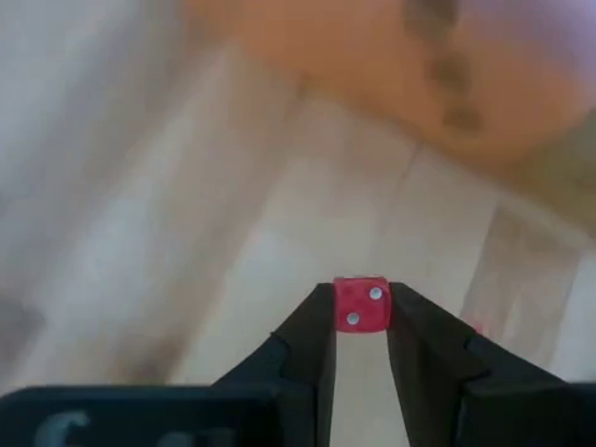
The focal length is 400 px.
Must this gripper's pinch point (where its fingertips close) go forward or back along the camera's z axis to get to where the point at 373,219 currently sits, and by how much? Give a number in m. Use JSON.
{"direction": "forward", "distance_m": 0.050}

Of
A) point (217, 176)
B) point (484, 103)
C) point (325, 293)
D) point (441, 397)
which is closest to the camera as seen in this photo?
point (441, 397)

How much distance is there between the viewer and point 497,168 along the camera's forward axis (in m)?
0.160

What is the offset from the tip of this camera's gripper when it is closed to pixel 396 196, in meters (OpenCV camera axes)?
(0.022, -0.031, 0.054)

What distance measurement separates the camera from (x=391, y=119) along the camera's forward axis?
162 mm

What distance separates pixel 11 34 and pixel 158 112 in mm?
57

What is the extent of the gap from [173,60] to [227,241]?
74 millimetres

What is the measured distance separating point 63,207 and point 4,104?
4.2 centimetres

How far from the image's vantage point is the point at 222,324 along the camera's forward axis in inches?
5.58

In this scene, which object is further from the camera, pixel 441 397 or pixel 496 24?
pixel 496 24

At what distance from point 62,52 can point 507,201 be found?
186mm

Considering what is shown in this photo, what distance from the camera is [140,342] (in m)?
0.137

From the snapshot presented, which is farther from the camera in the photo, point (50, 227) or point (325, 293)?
point (50, 227)

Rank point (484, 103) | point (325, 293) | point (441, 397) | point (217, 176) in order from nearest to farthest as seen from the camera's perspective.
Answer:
point (441, 397), point (325, 293), point (484, 103), point (217, 176)

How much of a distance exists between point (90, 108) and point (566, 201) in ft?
0.622

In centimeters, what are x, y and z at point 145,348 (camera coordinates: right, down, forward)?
(-5.0, 4.1, 13.6)

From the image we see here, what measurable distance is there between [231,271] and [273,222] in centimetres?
2.3

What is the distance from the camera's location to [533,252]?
0.548 feet

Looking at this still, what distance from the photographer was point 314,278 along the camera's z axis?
0.150 metres

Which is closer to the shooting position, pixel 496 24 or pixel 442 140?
pixel 496 24

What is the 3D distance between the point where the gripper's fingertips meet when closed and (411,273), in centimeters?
5.5

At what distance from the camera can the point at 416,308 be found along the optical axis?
0.283ft

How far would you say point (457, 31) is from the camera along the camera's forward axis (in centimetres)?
11.0

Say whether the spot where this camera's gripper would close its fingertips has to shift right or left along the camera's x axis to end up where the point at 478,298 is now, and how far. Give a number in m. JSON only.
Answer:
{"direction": "right", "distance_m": 0.056}

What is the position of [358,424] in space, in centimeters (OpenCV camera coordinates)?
(2.2, 7.2, 14.2)

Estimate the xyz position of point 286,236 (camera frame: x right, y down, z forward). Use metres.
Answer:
(-0.004, 0.005, 0.152)

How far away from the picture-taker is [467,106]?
133 millimetres
